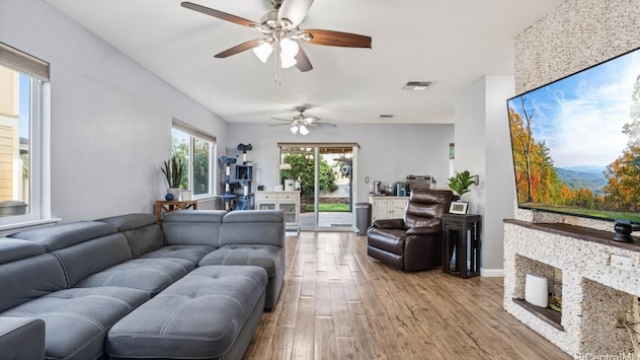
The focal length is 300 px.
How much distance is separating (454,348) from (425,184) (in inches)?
202

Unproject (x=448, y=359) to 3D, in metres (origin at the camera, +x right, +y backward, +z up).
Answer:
(0.84, -1.94, -1.18)

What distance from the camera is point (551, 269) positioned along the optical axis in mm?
2517

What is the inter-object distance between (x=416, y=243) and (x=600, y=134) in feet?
7.71

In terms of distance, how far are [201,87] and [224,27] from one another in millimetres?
1948

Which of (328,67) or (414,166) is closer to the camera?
(328,67)

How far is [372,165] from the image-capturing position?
7.10 meters

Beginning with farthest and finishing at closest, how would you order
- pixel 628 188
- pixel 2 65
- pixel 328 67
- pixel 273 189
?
pixel 273 189
pixel 328 67
pixel 2 65
pixel 628 188

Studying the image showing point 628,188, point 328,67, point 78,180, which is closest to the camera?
point 628,188

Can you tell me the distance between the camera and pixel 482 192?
371cm

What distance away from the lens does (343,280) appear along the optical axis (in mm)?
3479

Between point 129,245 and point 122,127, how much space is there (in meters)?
1.31

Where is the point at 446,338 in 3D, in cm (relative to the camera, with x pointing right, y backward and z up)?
(94, -221, -118)

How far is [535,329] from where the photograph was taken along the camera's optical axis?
90.4 inches

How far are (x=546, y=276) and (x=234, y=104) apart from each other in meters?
4.96

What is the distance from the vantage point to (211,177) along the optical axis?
6.24 m

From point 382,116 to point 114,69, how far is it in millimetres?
4666

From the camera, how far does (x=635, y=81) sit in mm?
1551

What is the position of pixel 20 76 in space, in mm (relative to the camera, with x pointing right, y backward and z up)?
(-2221, -2192, 767)

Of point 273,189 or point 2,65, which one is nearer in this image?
point 2,65

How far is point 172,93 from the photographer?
4240mm

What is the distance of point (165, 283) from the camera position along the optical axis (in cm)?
207

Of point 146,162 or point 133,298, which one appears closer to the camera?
point 133,298
